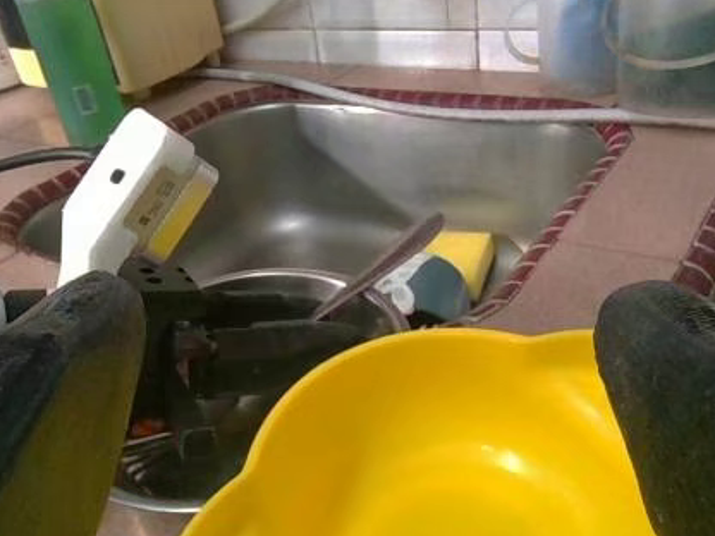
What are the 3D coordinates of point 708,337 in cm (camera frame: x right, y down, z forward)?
(3.9, 0.8, 7.9)

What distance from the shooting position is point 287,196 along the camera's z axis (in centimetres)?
73.8

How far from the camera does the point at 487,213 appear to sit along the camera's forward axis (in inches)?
24.79

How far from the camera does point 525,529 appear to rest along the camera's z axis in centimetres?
20.0

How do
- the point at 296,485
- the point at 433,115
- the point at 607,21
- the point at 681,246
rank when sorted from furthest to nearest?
the point at 433,115 > the point at 607,21 > the point at 681,246 > the point at 296,485

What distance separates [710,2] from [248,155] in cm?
43.7

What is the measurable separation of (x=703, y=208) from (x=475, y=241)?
25.7 centimetres

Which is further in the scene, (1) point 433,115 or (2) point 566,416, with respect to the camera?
(1) point 433,115

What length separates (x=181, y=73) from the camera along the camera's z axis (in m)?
0.780

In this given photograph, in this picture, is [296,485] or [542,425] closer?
[296,485]

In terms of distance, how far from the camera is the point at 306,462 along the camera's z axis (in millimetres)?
194

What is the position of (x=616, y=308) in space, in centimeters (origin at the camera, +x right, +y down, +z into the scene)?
(3.5, 0.6, 9.6)

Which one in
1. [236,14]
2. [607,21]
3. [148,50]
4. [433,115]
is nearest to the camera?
[607,21]

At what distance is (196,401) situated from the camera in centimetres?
25.1

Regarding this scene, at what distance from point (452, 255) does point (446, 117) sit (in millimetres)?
121

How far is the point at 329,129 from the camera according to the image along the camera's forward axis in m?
0.686

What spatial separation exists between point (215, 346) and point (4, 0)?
0.693 metres

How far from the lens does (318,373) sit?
0.199 metres

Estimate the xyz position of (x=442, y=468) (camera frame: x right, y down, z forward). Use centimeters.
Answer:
(2.6, 6.2, 21.5)

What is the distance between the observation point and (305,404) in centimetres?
19.5

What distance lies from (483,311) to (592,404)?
0.137 m

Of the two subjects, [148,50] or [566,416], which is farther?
[148,50]

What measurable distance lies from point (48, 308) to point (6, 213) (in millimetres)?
521
